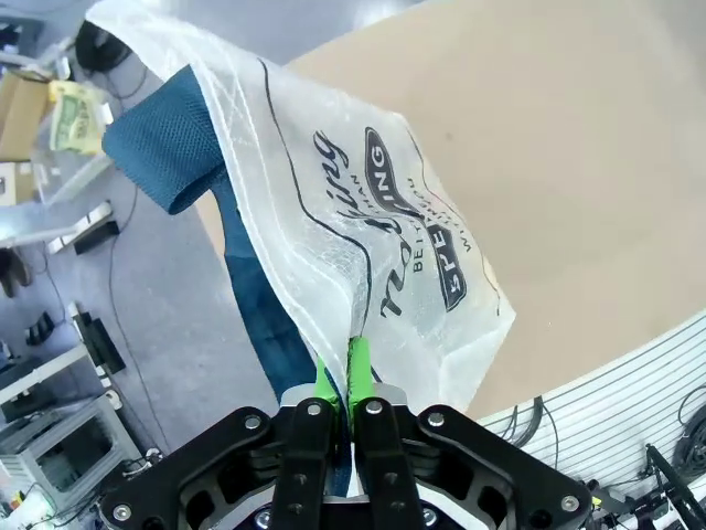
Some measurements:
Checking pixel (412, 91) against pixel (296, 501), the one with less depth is pixel (296, 501).
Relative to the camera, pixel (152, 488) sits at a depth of 7.5 cm.
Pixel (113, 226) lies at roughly 151.8 cm from the camera.
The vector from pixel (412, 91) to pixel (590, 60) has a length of 26.6 cm.
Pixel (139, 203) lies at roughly 148.4 cm from the camera.
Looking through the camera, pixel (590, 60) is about 43.3 cm away.
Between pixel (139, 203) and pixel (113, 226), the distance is 18.3 cm.
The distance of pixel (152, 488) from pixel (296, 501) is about 3.5 cm.
